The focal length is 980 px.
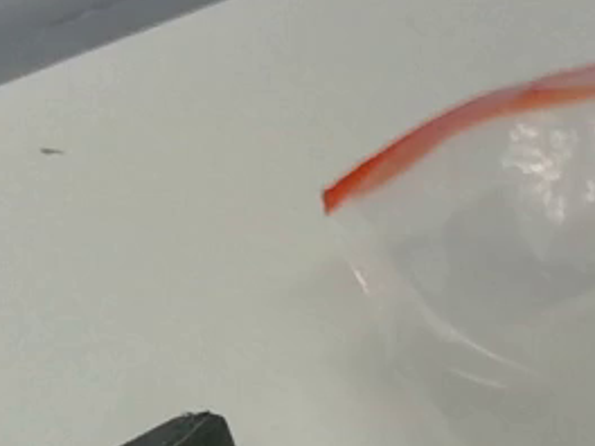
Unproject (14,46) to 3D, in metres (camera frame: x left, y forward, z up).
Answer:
(0.175, 0.697, 0.111)

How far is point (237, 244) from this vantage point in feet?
1.859

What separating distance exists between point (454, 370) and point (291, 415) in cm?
8.6

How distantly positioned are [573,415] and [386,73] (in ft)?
0.941

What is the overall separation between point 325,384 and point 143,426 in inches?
3.52

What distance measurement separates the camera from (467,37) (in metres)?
0.703

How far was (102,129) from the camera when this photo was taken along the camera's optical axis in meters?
0.631

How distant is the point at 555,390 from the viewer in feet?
1.600

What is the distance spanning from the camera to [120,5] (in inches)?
28.80

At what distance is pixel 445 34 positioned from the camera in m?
0.702

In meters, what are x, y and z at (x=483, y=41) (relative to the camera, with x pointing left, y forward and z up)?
(-0.133, 0.697, 0.128)

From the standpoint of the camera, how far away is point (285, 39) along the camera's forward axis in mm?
696

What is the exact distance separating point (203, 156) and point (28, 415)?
194mm

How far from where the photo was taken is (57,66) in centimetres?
67.3

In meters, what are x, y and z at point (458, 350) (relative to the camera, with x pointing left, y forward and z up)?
(-0.085, 0.505, -0.066)

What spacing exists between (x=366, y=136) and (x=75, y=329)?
0.215 meters

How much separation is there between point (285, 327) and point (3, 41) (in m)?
0.301

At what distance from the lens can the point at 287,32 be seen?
701 millimetres
